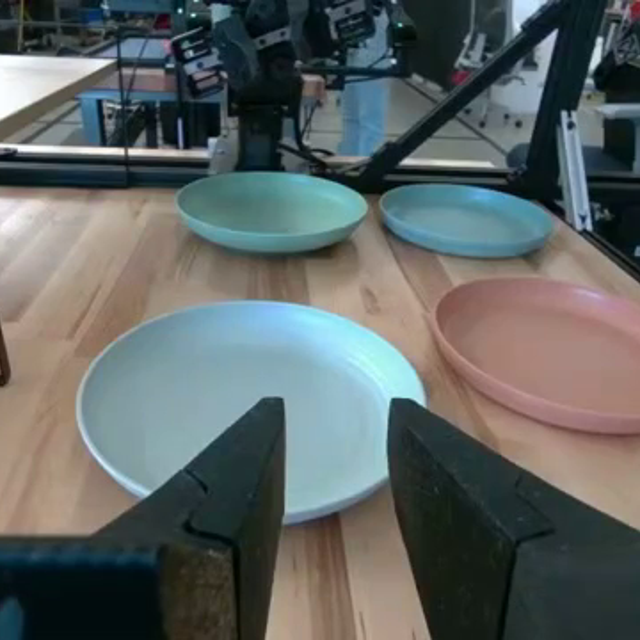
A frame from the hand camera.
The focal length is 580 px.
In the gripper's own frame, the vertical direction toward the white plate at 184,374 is down.
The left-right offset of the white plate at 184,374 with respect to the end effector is 0.08 metres to the left.
